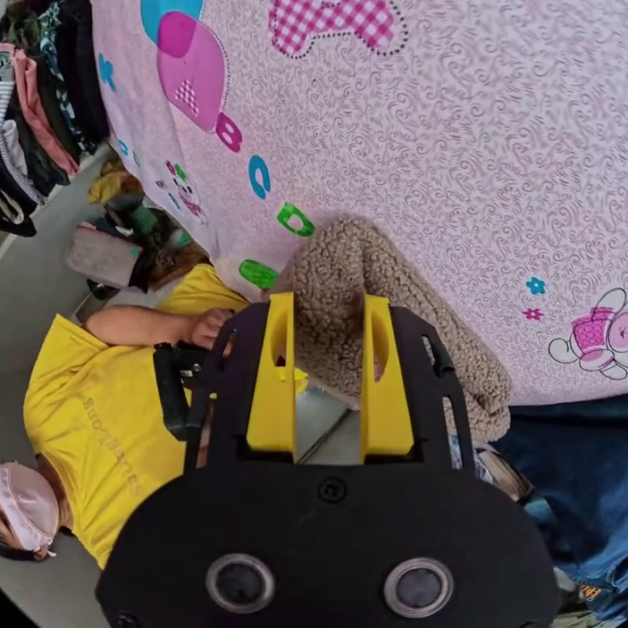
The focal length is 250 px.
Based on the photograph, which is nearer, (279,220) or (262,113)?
(262,113)

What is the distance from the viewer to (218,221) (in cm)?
40.2

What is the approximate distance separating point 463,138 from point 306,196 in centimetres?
15.3

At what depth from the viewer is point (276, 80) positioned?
140 mm

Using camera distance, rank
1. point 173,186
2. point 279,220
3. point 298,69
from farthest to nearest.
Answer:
point 173,186 → point 279,220 → point 298,69

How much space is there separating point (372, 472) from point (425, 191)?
165 millimetres

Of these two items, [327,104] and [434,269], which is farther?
[434,269]

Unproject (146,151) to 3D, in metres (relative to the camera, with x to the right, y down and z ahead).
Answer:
(-0.345, -0.318, 0.376)

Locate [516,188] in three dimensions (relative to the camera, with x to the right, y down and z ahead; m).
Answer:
(0.116, -0.070, 0.104)

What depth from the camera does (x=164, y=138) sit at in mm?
305

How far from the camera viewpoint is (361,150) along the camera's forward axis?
0.152 meters

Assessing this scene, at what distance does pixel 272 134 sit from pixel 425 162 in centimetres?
13.9

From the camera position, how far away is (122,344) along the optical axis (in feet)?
1.616

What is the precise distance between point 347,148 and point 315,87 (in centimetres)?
5.1

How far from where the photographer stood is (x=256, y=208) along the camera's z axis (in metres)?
0.297

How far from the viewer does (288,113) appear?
161 millimetres

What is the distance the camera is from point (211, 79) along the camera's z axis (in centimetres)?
16.8

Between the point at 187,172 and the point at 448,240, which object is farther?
the point at 187,172

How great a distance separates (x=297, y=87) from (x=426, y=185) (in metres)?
0.119

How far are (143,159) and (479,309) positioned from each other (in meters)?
0.651

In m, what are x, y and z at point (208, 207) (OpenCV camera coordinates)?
(-0.186, -0.181, 0.392)

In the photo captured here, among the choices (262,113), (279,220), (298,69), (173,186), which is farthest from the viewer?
(173,186)

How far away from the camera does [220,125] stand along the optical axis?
0.216m
